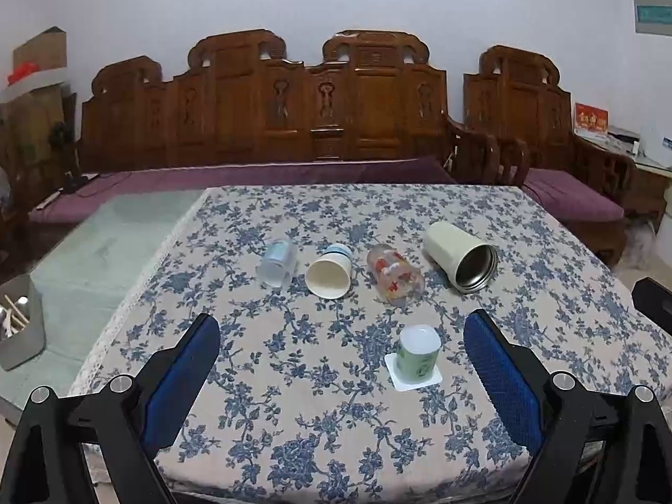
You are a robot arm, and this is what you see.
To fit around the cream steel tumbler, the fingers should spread 8.0 cm.
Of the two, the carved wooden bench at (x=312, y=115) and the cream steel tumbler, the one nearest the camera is the cream steel tumbler.
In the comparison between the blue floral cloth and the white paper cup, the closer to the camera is the blue floral cloth.
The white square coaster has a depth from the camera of 35.9 cm.
